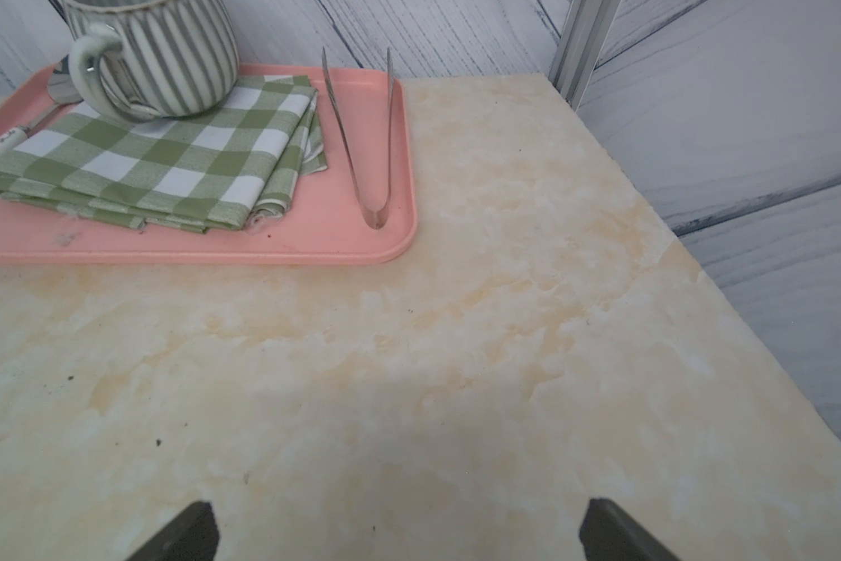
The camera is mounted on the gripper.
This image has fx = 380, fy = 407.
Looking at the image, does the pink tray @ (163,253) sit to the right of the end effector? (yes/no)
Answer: No
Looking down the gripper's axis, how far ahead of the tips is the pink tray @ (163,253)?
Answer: 140 mm
